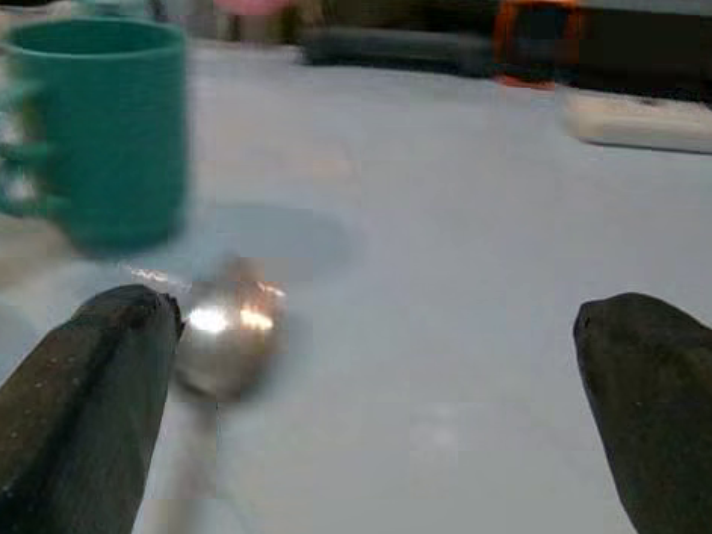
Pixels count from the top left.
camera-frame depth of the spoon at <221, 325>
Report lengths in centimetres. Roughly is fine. The spoon at <221, 325> sits about 21 cm away.
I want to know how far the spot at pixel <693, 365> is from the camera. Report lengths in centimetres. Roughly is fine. It's roughly 7 cm from the lens.
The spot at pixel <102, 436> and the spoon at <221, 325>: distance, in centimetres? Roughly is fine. My estimate is 14 cm.
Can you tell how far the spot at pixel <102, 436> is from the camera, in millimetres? Roughly 68 mm.
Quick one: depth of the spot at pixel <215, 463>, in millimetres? The spot at pixel <215, 463> sits about 188 mm away.
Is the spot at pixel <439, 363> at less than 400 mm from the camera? yes
